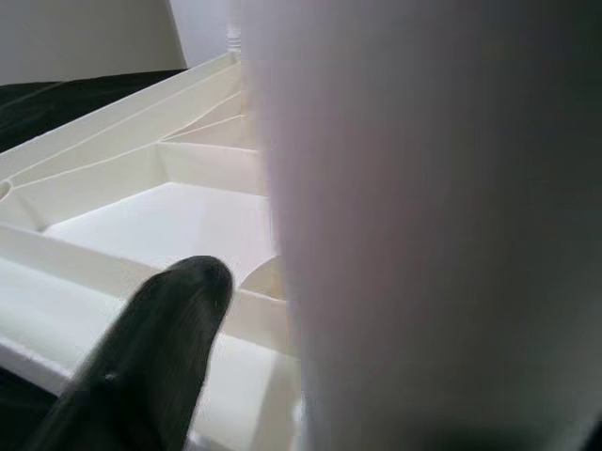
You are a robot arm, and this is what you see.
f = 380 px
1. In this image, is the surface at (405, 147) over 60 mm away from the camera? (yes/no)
no
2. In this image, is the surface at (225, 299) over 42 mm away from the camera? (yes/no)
yes
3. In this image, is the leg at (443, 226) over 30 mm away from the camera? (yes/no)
yes
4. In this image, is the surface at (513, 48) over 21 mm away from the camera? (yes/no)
yes
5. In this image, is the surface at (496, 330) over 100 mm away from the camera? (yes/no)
no
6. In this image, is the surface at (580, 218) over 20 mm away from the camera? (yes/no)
yes
